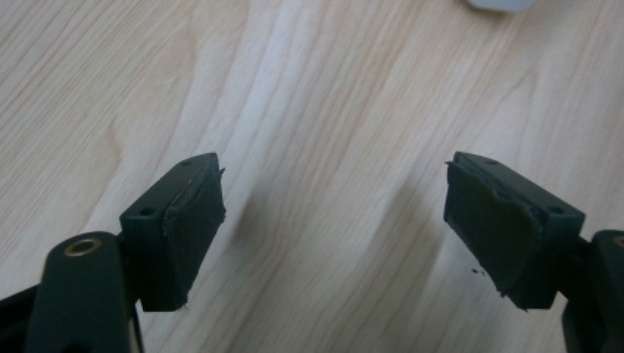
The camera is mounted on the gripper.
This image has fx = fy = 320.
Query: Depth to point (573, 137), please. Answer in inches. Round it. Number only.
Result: 5
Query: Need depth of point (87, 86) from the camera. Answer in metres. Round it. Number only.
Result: 0.13
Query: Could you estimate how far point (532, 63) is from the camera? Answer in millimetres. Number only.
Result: 125
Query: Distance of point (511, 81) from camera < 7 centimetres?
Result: No
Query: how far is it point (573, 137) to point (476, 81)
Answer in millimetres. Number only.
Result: 41
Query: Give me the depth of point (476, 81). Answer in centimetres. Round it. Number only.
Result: 12
